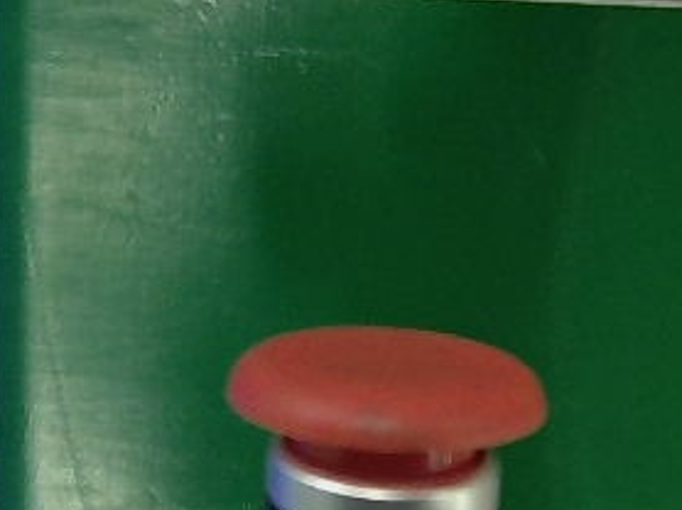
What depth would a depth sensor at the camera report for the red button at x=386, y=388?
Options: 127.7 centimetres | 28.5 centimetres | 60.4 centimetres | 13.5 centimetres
13.5 centimetres
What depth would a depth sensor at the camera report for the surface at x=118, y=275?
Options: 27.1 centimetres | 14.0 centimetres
27.1 centimetres
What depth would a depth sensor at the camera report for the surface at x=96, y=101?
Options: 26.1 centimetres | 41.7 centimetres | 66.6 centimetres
26.1 centimetres
